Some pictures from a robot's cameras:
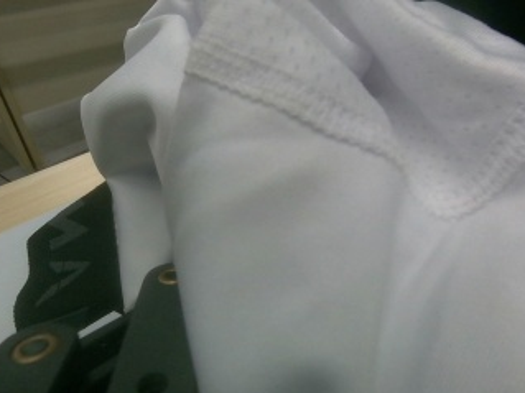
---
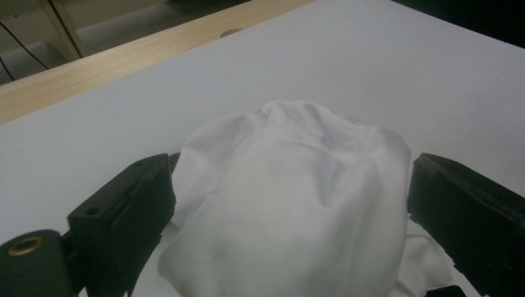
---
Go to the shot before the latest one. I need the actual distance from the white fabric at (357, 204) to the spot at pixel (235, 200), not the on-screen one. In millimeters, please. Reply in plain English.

As the crow flies, the white fabric at (357, 204) to the spot at pixel (235, 200) is 22mm.

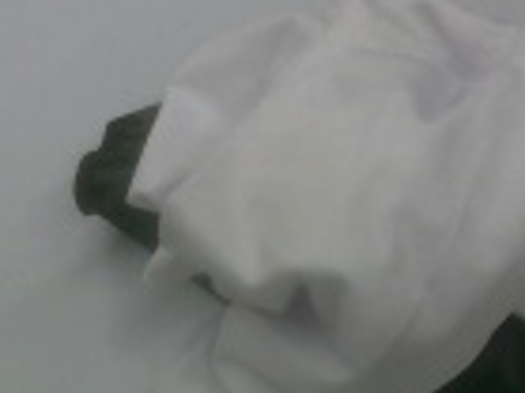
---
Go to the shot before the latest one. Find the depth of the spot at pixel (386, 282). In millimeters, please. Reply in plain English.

Along the camera's viewing axis, the spot at pixel (386, 282) is 91mm out.

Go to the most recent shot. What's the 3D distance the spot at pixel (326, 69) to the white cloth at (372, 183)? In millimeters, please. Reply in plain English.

Measured in 3D, the distance from the spot at pixel (326, 69) to the white cloth at (372, 183) is 44mm.

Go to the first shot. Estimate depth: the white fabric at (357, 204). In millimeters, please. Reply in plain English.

In camera coordinates, the white fabric at (357, 204) has a depth of 65mm.

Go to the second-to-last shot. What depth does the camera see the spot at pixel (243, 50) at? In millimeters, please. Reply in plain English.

The spot at pixel (243, 50) is at a depth of 329mm.

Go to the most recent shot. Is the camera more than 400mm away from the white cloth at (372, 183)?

no

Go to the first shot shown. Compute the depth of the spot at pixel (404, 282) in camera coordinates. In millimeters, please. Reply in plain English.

The estimated depth of the spot at pixel (404, 282) from the camera is 68mm.

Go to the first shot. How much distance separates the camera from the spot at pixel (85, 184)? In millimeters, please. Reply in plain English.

The distance from the camera to the spot at pixel (85, 184) is 390mm.

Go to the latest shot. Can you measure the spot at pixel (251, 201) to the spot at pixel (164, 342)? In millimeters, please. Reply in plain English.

The 3D distance between the spot at pixel (251, 201) and the spot at pixel (164, 342) comes to 89mm.

